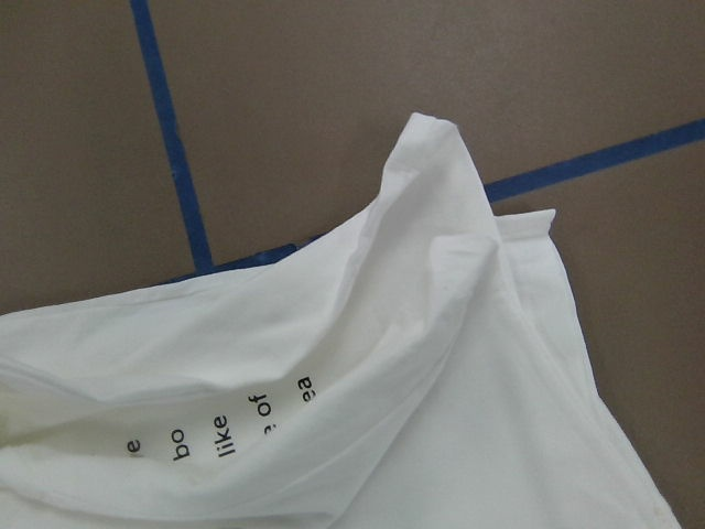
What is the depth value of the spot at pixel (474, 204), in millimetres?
243 millimetres.
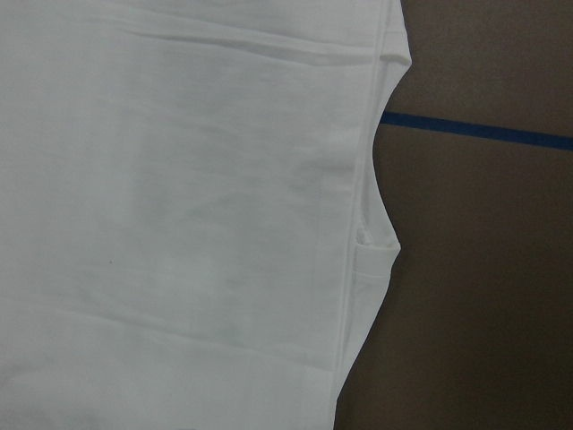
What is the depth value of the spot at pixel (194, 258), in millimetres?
314 millimetres.
